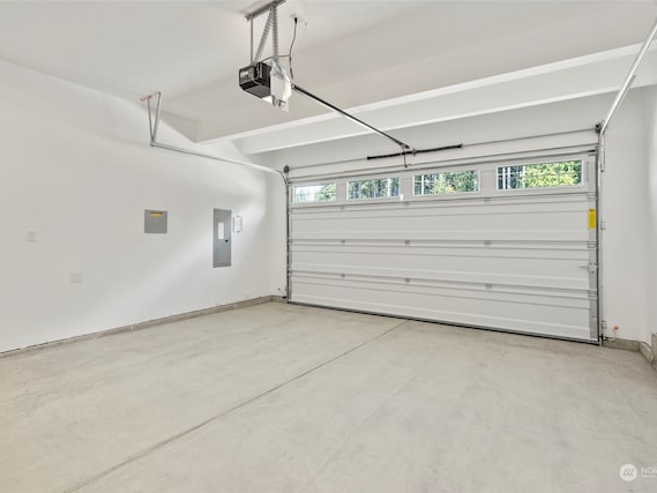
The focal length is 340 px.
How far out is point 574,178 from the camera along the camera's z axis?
4.32 meters

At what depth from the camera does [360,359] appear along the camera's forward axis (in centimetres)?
359

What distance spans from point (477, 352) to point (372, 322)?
179cm

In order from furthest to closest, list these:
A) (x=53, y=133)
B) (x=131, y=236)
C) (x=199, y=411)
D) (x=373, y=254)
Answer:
(x=373, y=254), (x=131, y=236), (x=53, y=133), (x=199, y=411)

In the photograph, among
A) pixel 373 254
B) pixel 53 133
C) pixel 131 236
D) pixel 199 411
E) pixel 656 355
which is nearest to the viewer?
pixel 199 411

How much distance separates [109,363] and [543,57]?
4.97 meters

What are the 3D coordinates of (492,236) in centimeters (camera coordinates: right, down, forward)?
(237, -15, 478)

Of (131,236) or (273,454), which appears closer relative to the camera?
(273,454)

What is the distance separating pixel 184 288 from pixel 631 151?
6.45 metres

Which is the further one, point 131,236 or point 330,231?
point 330,231

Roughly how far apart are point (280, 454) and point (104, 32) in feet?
12.6

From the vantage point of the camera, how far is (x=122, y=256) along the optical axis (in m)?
4.75

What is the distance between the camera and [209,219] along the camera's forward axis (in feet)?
19.4

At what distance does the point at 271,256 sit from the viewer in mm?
7159

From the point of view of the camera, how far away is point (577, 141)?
422 cm

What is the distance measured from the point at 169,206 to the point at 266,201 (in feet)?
7.00

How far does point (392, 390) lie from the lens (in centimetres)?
282

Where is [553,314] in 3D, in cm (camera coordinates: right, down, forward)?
(298, 90, 437)

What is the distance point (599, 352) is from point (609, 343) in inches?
15.0

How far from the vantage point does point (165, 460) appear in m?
1.94

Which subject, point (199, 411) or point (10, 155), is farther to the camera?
point (10, 155)

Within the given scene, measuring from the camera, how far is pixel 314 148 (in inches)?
252

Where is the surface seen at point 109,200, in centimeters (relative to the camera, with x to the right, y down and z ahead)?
(-295, -62, 459)
